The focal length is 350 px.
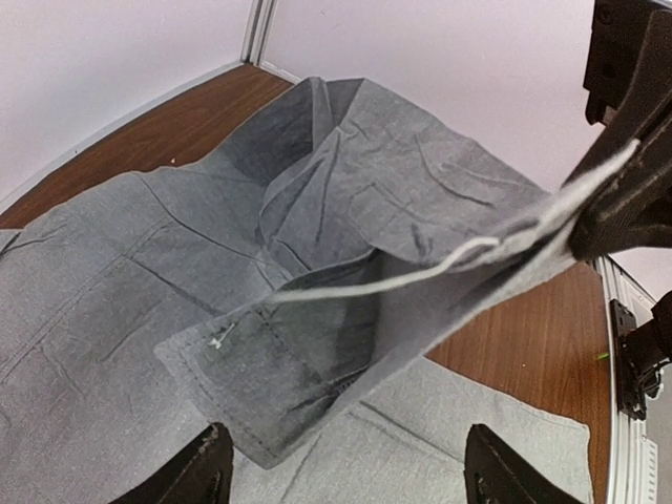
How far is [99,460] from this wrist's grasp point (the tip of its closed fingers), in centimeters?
19.2

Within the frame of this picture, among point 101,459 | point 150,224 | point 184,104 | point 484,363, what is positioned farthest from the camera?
point 184,104

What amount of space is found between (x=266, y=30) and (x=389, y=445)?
24.60 inches

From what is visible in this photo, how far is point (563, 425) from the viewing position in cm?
29.6

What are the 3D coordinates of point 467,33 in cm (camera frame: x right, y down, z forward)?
(17.4, -32.5, 40.6)

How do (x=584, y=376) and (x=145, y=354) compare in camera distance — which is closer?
(x=145, y=354)

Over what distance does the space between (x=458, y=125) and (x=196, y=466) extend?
1.838 feet

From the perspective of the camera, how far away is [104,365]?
202 mm

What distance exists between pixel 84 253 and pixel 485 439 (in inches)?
11.95

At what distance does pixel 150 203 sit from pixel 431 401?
30.2 centimetres

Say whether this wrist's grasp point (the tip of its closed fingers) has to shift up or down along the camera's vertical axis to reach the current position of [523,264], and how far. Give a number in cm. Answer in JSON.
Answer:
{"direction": "up", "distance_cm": 5.3}

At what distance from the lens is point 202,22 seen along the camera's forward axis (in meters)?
0.397

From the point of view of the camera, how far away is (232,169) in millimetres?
354

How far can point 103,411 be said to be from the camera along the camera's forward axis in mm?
186

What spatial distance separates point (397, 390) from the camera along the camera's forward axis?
26.6 centimetres

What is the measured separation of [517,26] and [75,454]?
643 millimetres

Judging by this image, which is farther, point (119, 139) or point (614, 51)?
point (119, 139)

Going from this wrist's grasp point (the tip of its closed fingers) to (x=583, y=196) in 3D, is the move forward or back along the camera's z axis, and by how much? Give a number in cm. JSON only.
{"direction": "back", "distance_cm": 3.9}

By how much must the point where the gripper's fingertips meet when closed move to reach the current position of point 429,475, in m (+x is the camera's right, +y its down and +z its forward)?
(0.065, 0.111, 0.141)

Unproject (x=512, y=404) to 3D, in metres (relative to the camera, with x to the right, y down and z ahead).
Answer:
(0.161, 0.136, 0.294)

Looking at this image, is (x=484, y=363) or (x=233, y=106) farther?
(x=233, y=106)

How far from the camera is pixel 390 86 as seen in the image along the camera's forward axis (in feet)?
1.696

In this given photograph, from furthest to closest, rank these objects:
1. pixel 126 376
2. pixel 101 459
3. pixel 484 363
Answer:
pixel 484 363
pixel 126 376
pixel 101 459

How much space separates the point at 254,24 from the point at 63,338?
1.805ft

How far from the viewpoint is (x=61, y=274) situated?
0.720 ft

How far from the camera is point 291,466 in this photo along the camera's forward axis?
210mm

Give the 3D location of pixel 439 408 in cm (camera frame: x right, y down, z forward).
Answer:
(7.8, 12.1, 26.8)
